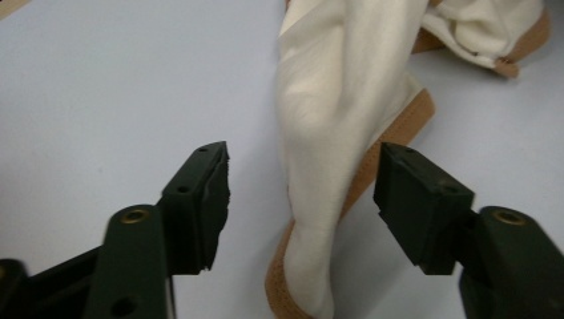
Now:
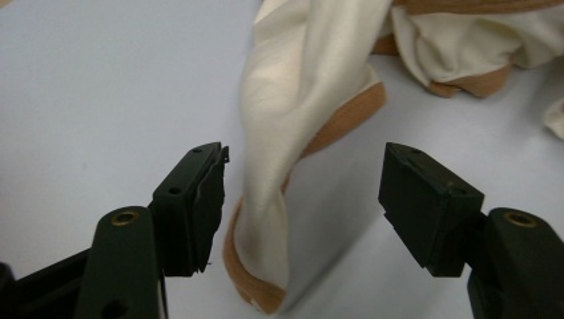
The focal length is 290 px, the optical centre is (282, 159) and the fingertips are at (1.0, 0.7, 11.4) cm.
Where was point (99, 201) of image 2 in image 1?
[113, 205]
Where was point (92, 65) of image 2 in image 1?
[108, 66]
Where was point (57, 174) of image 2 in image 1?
[72, 177]
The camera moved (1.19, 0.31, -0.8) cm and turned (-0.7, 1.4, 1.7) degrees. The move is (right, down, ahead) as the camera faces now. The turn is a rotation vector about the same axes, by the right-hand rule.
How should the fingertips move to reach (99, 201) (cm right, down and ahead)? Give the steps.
In image 1: (113, 205)
Lens distortion: small
With the camera's turn undone = (113, 205) rotated by (0.7, -1.4, -1.7) degrees = (105, 207)
Shift in x = 105 − 99 = 6 px, too small to triangulate
Estimated depth ≈ 16.1 cm
Right of the camera = (x − centre x) × depth / focal length = (99 − 282) × 16.1 / 290 = -10.2 cm
Down from the camera = (y − centre y) × depth / focal length = (201 − 159) × 16.1 / 290 = 2.3 cm
Offset = (right, down, depth) − fingertips = (-10.2, 2.3, 16.1) − (1.0, 0.7, 11.4) = (-11.2, 1.6, 4.7) cm
If I closed now, would that point be between the fingertips? no
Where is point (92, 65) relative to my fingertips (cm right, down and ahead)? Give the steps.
In image 1: (108, 66)
Lens distortion: small
With the camera's turn undone = (108, 66) rotated by (0.7, -1.4, -1.7) degrees = (95, 66)
Shift in x = 95 − 92 = 3 px, too small to triangulate
Estimated depth ≈ 21.2 cm
Right of the camera ≈ -14.0 cm
Down from the camera ≈ -7.0 cm
Offset = (right, down, depth) − fingertips = (-14.0, -7.0, 21.2) − (1.0, 0.7, 11.4) = (-15.0, -7.7, 9.8) cm
If I closed now, would that point be between the fingertips? no
